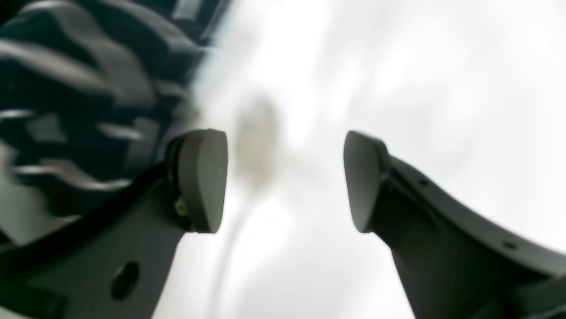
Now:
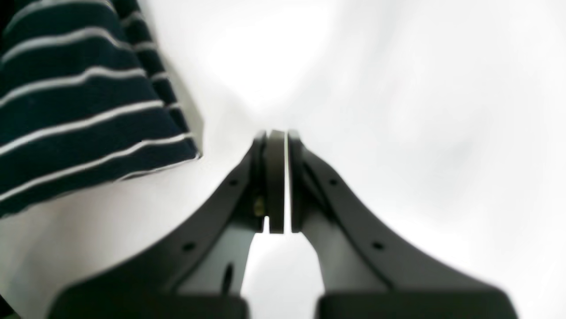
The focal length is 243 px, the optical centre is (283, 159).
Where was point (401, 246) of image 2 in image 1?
on the gripper
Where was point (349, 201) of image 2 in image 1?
on the gripper
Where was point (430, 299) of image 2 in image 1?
on the gripper
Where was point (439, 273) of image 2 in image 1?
on the gripper
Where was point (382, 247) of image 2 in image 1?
on the gripper
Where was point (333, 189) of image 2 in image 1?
on the gripper
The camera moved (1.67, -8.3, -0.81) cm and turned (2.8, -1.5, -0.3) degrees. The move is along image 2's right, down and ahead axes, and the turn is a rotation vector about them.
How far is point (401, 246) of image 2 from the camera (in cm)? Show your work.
Match in image 1: it moves with the camera, so can't triangulate
Depth by eye ~ 5.8 cm
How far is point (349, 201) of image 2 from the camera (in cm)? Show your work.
Match in image 1: it moves with the camera, so can't triangulate
Depth by eye ~ 7.4 cm
